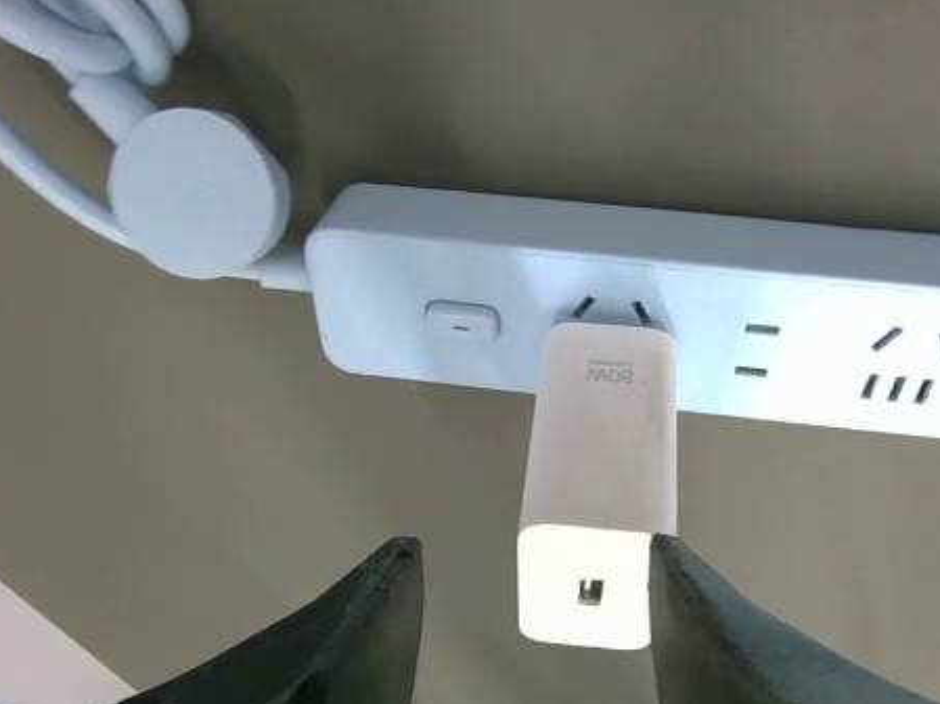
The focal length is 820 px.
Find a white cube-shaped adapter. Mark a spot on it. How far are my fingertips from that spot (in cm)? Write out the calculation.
Where the fingertips would meet: at (533, 555), depth ≈ 14.9 cm
White cube-shaped adapter: at (597, 495), depth ≈ 16.0 cm
Forward = object depth − fingertip depth = 16.0 − 14.9 = 1.1 cm
Right of the fingertips ≈ 1.3 cm
Down from the fingertips ≈ -1.0 cm
Straight-line distance = √(forward² + right² + down²) = √(1.1² + 1.3² + (-1.0)²) = 2.0 cm
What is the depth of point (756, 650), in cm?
9.1
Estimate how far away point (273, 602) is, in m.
0.356
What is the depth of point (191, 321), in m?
0.247
